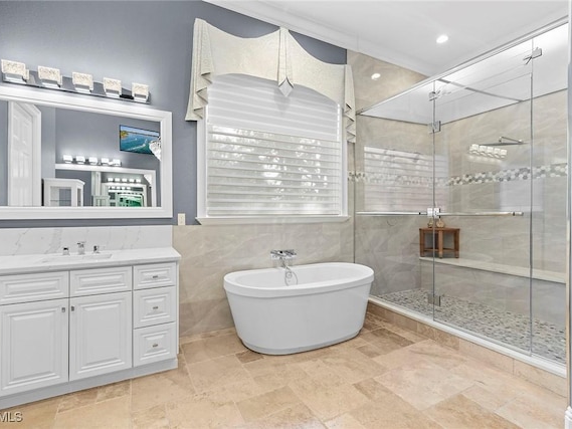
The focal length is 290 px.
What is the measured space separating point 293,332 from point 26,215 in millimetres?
2163

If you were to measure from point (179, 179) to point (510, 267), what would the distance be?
11.4 feet

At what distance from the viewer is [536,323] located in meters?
2.75

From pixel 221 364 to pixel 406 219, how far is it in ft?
8.54

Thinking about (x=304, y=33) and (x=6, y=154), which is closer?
(x=6, y=154)

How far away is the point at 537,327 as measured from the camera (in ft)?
8.75

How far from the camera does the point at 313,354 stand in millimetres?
2362

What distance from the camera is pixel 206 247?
268 cm

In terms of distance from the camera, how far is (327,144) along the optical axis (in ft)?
11.0

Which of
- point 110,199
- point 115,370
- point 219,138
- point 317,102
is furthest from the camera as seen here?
point 317,102

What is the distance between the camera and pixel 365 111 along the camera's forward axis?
11.5 ft

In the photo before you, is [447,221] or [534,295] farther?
[447,221]

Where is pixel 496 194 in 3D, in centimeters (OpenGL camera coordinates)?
(227, 22, -329)

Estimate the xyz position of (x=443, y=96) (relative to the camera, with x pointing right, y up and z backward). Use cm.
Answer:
(165, 123, -315)

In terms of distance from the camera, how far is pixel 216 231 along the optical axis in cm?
273

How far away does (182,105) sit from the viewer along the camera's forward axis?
2589 millimetres

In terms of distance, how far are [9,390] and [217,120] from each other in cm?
240

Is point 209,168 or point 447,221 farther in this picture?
point 447,221

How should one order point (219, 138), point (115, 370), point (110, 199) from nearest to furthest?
point (115, 370), point (110, 199), point (219, 138)

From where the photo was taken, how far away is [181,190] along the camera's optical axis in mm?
2596

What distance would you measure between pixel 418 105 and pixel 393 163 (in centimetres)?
68

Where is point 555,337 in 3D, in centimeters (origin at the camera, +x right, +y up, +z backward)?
(217, -99, -247)

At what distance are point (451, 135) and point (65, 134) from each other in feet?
12.3
